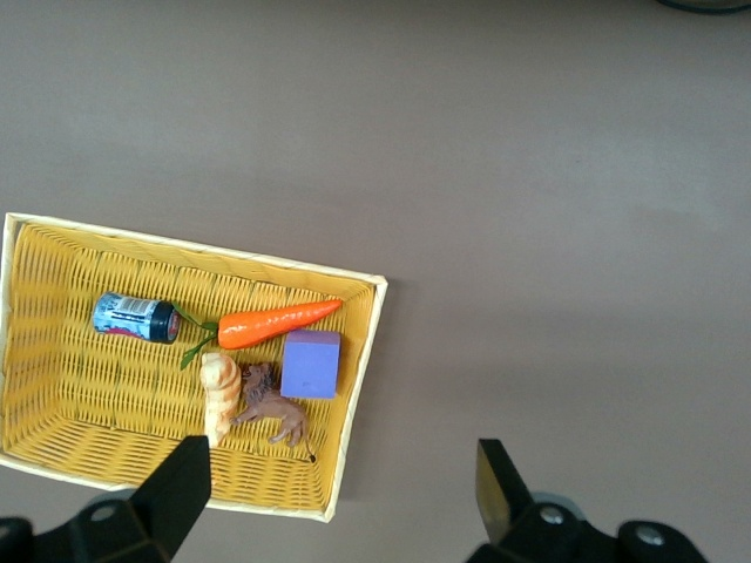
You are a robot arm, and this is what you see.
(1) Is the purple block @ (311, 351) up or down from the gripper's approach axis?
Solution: down
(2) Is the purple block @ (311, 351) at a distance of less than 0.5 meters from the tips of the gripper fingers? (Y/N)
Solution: Y
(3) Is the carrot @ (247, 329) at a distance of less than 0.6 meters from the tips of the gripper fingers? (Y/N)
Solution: Y
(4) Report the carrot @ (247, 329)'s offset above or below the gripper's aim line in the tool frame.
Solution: 0.032 meters down
